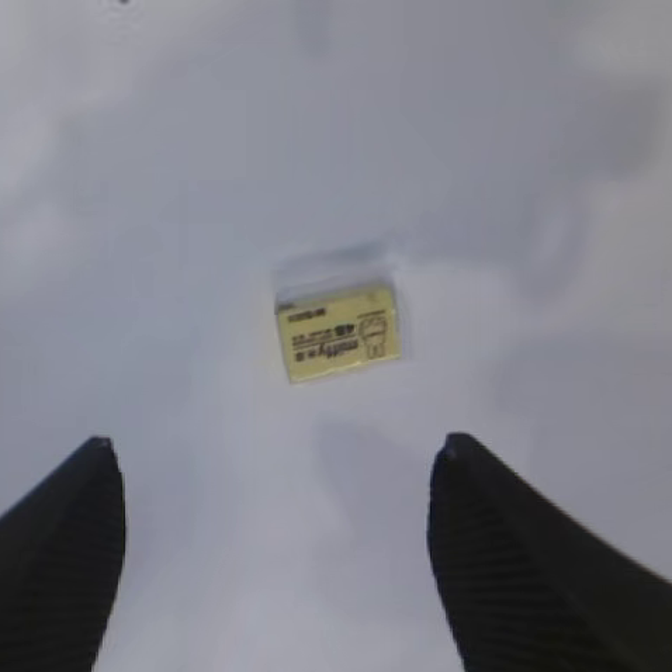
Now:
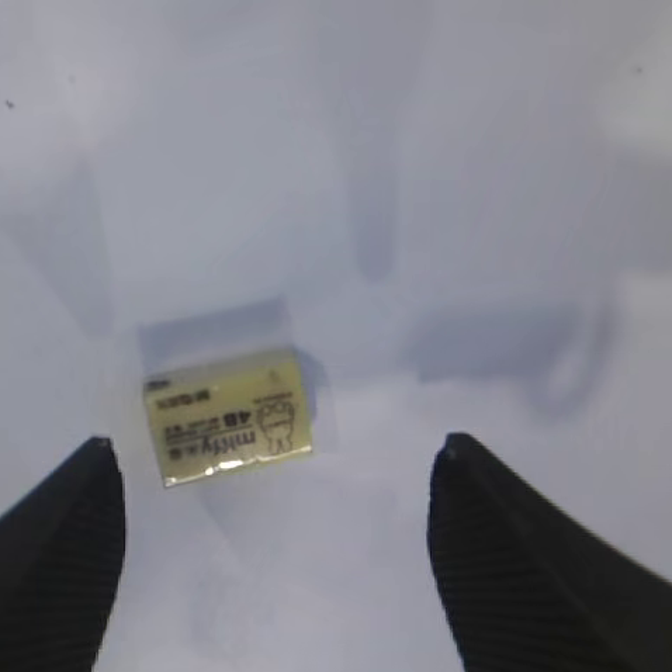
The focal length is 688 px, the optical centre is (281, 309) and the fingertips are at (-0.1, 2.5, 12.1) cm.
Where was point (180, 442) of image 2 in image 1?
[303, 347]
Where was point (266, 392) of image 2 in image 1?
[366, 310]
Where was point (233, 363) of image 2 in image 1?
[340, 291]
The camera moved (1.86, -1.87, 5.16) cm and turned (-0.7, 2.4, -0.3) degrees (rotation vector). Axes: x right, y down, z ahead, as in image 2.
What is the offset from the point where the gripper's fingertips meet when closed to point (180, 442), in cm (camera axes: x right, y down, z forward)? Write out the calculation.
Match in image 1: (303, 347)
Lens distortion: small
Corrected for the turn = (303, 347) rotated by (0.7, -2.4, 0.3) degrees = (274, 339)
Disparity in y = 339 - 442 = -103 px
Pixels from centre = 339 - 309 = 30 px
Depth = (focal length * move down - pixels from centre * move ahead) / disparity = (688 * (-1.87) - 30 * 5.16) / (-103) = (-1286.56 - 154.8) / (-103) = -1441.36 / (-103) = 14.0 cm
Right of the camera = (x - centre x) * depth / focal length = (180 - 281) * 14.0 / 688 = -2.1 cm
Down from the camera = (y - centre y) * depth / focal length = (442 - 309) * 14.0 / 688 = 2.7 cm
From the fingertips = (right, down, depth) - fingertips = (-2.1, 2.7, 14.0) - (-0.1, 2.5, 12.1) = (-2.0, 0.2, 1.9) cm
Between the fingers? no
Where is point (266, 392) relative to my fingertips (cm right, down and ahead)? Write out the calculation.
Match in image 1: (366, 310)
Lens distortion: small
Corrected for the turn = (366, 310) rotated by (0.7, -2.4, 0.3) degrees = (337, 302)
Disparity in y = 302 - 392 = -90 px
Pixels from centre = 302 - 309 = -7 px
Depth = (focal length * move down - pixels from centre * move ahead) / disparity = (688 * (-1.87) - (-7) * 5.16) / (-90) = (-1286.56 - (-36.12)) / (-90) = -1250.44 / (-90) = 13.9 cm
Right of the camera = (x - centre x) * depth / focal length = (266 - 281) * 13.9 / 688 = -0.3 cm
Down from the camera = (y - centre y) * depth / focal length = (392 - 309) * 13.9 / 688 = 1.7 cm
From the fingertips = (right, down, depth) - fingertips = (-0.3, 1.7, 13.9) - (-0.1, 2.5, 12.1) = (-0.2, -0.8, 1.8) cm
Between the fingers? no
